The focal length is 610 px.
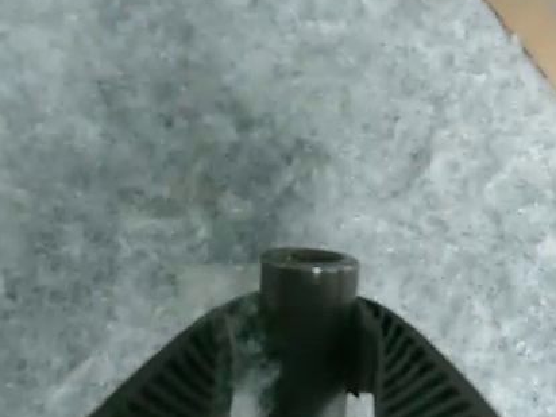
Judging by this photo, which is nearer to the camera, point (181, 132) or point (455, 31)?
point (181, 132)

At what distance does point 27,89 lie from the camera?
183 mm

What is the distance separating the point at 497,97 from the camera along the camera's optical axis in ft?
0.675

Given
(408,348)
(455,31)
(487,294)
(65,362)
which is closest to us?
(408,348)

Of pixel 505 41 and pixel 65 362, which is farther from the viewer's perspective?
pixel 505 41

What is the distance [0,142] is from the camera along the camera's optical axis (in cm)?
17.9

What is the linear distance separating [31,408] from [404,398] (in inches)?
4.28

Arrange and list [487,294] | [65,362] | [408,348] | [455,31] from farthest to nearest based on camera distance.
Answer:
[455,31] > [487,294] > [65,362] > [408,348]

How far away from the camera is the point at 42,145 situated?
0.590ft

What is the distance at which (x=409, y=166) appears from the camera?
0.195 m

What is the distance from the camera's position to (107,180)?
180 millimetres

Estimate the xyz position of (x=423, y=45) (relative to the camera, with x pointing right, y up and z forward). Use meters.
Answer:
(0.050, 0.057, 0.206)

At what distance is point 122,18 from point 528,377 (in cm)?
16.7

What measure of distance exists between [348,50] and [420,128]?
0.117 ft

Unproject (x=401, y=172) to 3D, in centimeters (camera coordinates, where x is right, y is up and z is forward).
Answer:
(4.0, 1.2, 19.4)

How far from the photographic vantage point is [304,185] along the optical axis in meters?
0.188

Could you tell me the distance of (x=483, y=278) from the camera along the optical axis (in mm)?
189

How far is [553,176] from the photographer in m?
0.202

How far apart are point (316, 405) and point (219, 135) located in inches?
3.94

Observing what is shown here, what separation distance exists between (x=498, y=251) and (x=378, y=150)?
0.168ft

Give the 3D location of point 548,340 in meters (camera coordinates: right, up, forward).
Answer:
(0.086, -0.042, 0.187)

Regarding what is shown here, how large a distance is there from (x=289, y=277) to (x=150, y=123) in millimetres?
93
